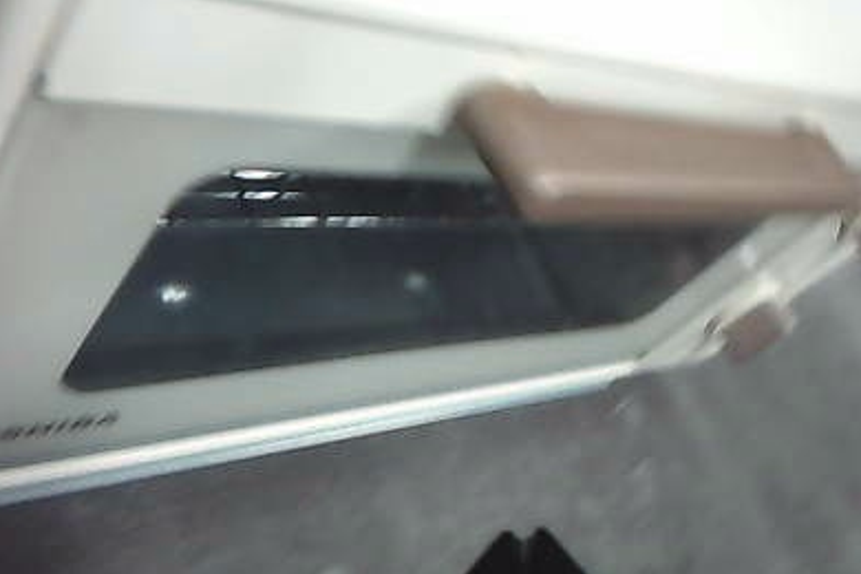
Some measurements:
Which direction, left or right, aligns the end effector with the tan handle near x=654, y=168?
My answer: right.
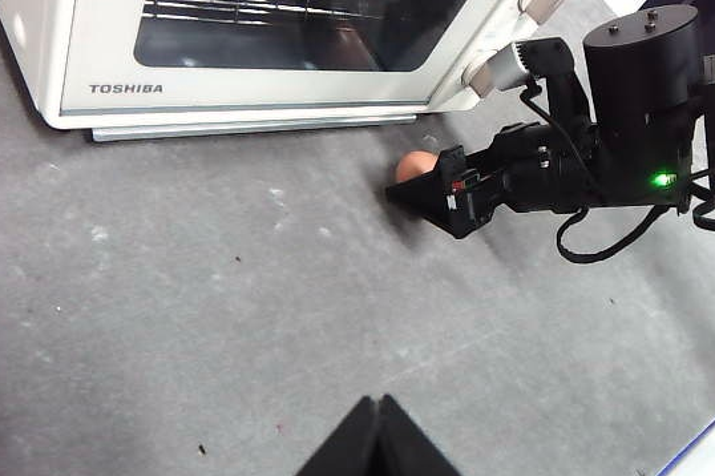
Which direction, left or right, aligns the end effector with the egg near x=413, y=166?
My answer: right.
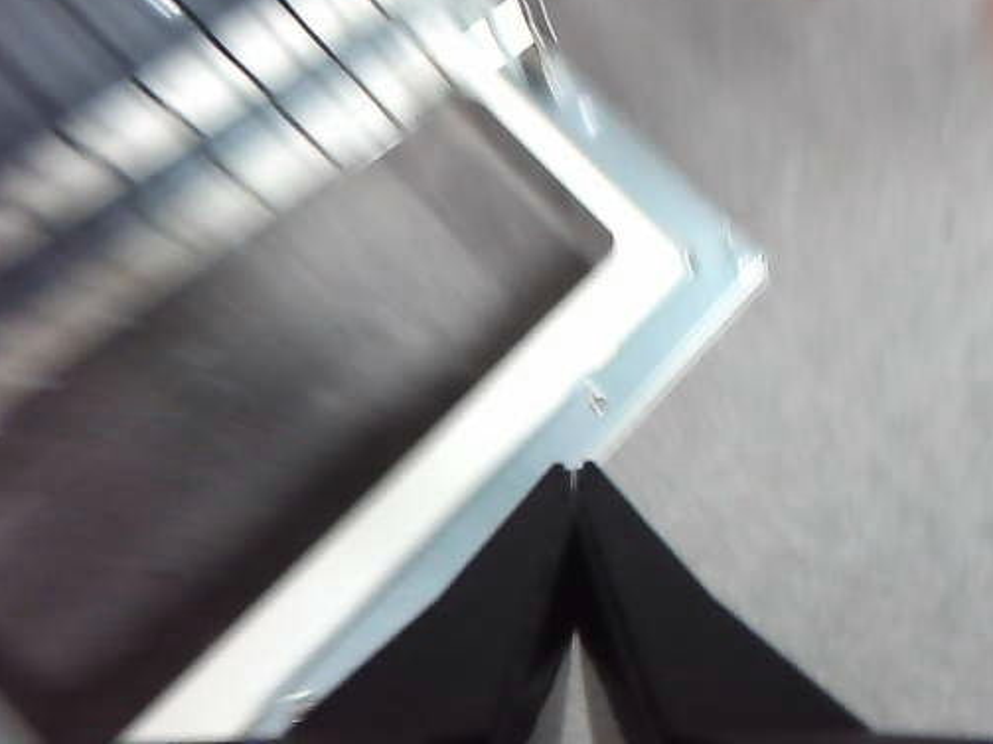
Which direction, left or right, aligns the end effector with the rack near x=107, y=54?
My answer: left.
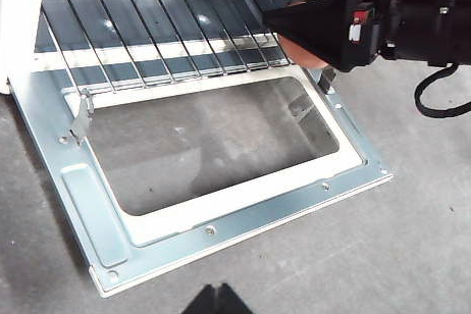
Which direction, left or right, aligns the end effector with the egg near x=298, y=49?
My answer: right.
